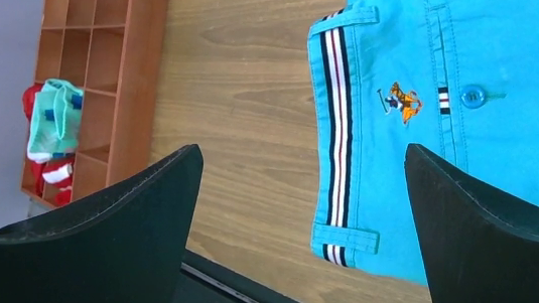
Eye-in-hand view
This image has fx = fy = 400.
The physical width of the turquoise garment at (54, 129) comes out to 60 mm.
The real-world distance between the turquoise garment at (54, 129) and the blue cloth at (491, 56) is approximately 522 mm.
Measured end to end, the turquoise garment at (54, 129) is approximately 106 mm.
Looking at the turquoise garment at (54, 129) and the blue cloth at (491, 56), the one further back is the turquoise garment.
